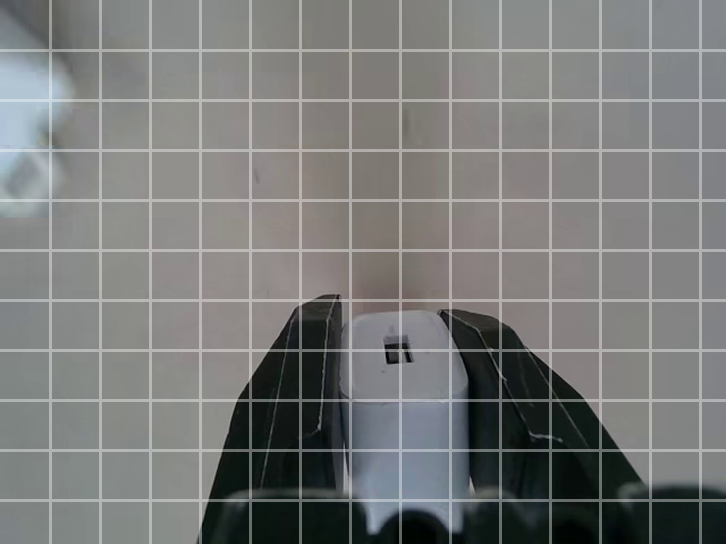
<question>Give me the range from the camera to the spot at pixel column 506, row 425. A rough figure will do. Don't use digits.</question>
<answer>six centimetres</answer>
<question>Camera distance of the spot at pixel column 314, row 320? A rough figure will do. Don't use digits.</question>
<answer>eight centimetres</answer>
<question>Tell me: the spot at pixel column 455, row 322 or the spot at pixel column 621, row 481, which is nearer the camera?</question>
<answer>the spot at pixel column 621, row 481</answer>
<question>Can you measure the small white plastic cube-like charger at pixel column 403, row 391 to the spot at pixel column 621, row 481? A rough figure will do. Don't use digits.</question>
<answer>three centimetres</answer>
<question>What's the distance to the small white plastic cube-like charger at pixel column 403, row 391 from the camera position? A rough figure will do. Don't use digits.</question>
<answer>seven centimetres</answer>
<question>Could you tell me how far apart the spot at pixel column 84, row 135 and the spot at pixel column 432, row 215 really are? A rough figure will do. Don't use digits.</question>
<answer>nine centimetres</answer>
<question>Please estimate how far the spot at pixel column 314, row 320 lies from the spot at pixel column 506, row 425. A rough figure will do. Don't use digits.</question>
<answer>four centimetres</answer>
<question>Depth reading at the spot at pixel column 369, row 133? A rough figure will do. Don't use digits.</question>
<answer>twelve centimetres</answer>
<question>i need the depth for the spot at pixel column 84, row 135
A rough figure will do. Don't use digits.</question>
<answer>eleven centimetres</answer>
